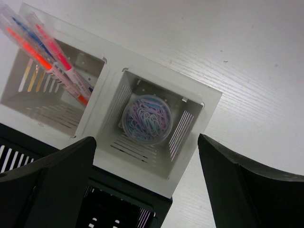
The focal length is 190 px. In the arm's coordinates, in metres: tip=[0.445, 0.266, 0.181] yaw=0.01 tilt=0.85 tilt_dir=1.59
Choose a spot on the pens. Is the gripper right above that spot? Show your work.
Pens: at (47, 52)
Going straight down, the gripper lands at: (149, 130)
Offset right in the image ≈ -0.088 m
Offset up in the image ≈ 0.076 m
Image right, in the arm's axes = (cos(yaw), sin(yaw)) = (cos(0.01), sin(0.01)) = (1.000, 0.010)
Image up, in the arm's axes = (-sin(yaw), cos(yaw)) = (-0.010, 1.000)
Move = offset right × image right + offset up × image up = -0.088 × (1.000, 0.010) + 0.076 × (-0.010, 1.000) = (-0.089, 0.075) m
Goal = tip + move = (0.445, 0.266) + (-0.089, 0.075) = (0.356, 0.341) m
Distance to move = √((-0.089)² + 0.075²) = 0.116 m
Lined up (within 0.02 m)? 0.116 ≥ 0.02, so no
